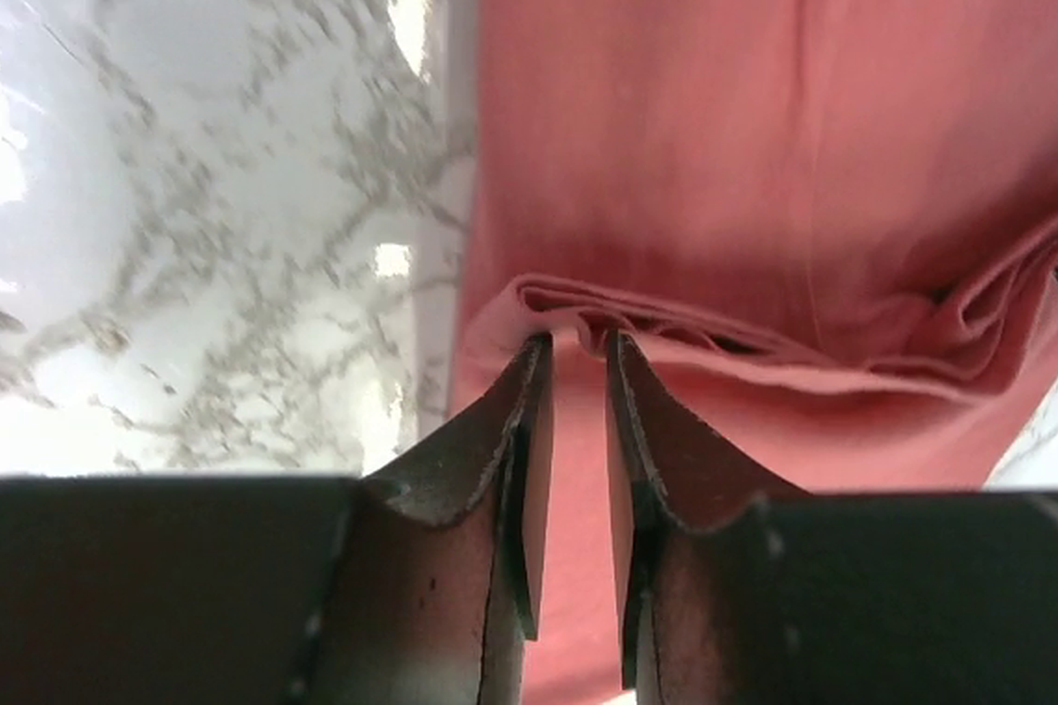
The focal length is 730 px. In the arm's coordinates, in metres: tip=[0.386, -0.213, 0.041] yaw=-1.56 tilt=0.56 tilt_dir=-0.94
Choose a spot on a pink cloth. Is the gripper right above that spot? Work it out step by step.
Pink cloth: at (823, 73)
Where the gripper would land: (544, 313)
Offset right in the image: about 0.076 m
Offset up in the image: about 0.041 m
Image right, in the arm's axes = (cos(yaw), sin(yaw)) = (cos(-1.56), sin(-1.56)) = (0.011, -1.000)
Image up, in the arm's axes = (-sin(yaw), cos(yaw)) = (1.000, 0.011)
Move = offset right * image right + offset up * image up = 0.076 * (0.011, -1.000) + 0.041 * (1.000, 0.011) = (0.042, -0.076) m
New position = tip + move = (0.386, -0.213) + (0.042, -0.076) = (0.428, -0.289) m
Length of the move = sqrt(0.042^2 + (-0.076)^2) = 0.087 m
Lined up (within 0.02 m)? 0.087 >= 0.02, so no
